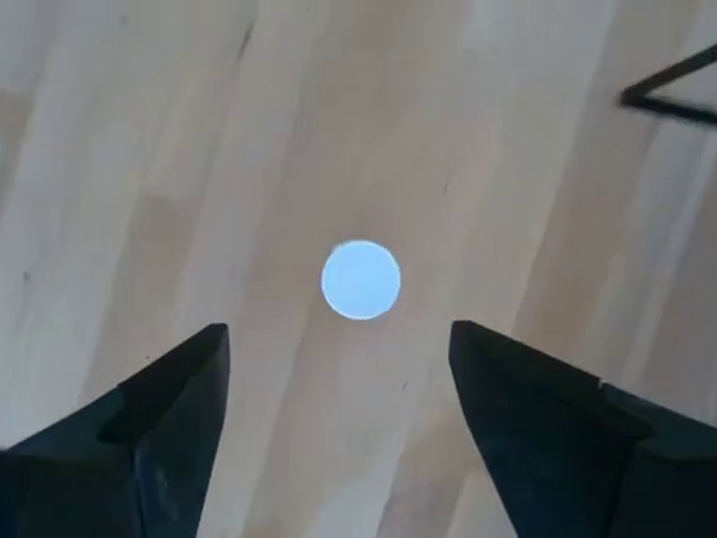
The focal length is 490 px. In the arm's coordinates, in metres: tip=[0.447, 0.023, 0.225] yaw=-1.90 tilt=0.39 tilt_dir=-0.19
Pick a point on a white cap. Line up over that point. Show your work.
White cap: pixel (360, 280)
Where the gripper would land: (321, 301)
Offset right in the image ≈ 0.021 m
Offset up in the image ≈ 0.015 m
Image right, in the arm's axes = (cos(yaw), sin(yaw)) = (cos(-1.90), sin(-1.90)) = (-0.323, -0.946)
Image up, in the arm's axes = (-sin(yaw), cos(yaw)) = (0.946, -0.323)
Move = offset right · image right + offset up · image up = 0.021 · (-0.323, -0.946) + 0.015 · (0.946, -0.323) = (0.007, -0.025) m
New position = tip + move = (0.447, 0.023) + (0.007, -0.025) = (0.454, -0.002) m
Length of the move = √(0.007² + (-0.025)²) = 0.026 m
Lined up to begin with (within 0.02 m)? 0.026 ≥ 0.02, so no
